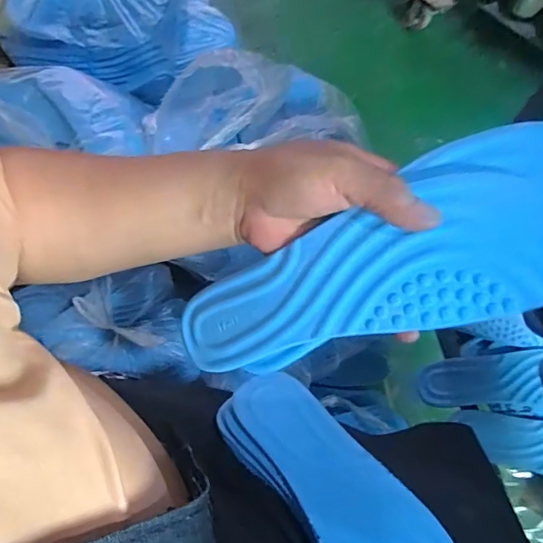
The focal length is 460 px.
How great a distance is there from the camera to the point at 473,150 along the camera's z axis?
28.7 centimetres

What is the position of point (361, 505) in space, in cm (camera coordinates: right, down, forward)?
(6.5, 17.2, 32.5)

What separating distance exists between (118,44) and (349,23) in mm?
757

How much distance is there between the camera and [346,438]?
0.356 metres

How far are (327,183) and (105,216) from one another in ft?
0.490

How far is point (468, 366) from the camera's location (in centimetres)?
63.2

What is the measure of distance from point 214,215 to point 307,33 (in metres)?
1.232

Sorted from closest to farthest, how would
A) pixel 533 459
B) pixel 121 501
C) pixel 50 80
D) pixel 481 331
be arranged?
pixel 121 501 → pixel 533 459 → pixel 481 331 → pixel 50 80

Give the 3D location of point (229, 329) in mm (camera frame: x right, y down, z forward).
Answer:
(-30, 42, 321)

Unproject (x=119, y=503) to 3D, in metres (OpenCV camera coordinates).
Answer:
(-0.070, 0.107, 0.194)

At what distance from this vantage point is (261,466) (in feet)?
1.172

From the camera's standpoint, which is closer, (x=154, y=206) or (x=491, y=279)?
(x=491, y=279)

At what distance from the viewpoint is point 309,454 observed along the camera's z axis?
1.160 feet

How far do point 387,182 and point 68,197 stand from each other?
206mm

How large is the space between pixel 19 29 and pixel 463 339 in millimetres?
877

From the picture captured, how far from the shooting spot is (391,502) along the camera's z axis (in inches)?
12.75

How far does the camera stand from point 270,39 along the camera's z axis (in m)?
1.380

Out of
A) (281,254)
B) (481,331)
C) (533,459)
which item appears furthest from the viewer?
(481,331)

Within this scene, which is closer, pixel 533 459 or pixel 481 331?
pixel 533 459

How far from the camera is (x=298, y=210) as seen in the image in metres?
0.285

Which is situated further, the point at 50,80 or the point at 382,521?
the point at 50,80

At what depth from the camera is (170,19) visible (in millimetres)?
856

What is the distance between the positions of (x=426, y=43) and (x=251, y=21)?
0.463 metres
